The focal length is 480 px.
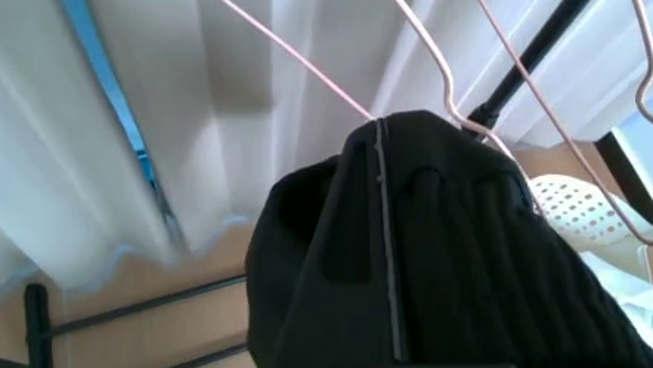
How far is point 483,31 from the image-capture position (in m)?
0.81

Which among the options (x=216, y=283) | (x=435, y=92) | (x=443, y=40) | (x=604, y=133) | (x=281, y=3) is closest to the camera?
(x=281, y=3)

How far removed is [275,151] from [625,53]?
851 millimetres

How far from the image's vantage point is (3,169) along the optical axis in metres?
0.76

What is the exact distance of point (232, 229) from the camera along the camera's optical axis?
1.36 meters

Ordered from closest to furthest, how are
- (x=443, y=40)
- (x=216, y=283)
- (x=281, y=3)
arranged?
(x=281, y=3)
(x=443, y=40)
(x=216, y=283)

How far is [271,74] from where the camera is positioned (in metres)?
0.71

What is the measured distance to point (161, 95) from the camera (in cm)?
68.1

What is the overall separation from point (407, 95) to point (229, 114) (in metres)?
0.40

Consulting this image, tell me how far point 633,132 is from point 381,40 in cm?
116.9

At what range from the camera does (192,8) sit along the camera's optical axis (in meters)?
0.62

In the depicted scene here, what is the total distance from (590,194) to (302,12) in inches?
36.23

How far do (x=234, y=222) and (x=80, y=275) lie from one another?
15.03 inches

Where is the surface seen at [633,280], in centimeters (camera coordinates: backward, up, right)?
(-104.5, -21.7, 68.9)

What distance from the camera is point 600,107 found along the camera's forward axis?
1370 mm

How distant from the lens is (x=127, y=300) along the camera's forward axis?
1.24m

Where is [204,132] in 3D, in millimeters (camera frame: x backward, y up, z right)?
(-871, 93, -215)

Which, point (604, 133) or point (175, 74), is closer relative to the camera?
point (175, 74)

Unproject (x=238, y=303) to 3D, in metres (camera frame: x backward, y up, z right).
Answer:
(-1.266, -0.302, -0.221)

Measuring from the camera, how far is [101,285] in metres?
1.25

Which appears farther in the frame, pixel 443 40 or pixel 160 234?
pixel 160 234

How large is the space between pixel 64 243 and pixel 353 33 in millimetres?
738

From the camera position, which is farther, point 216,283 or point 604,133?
point 604,133
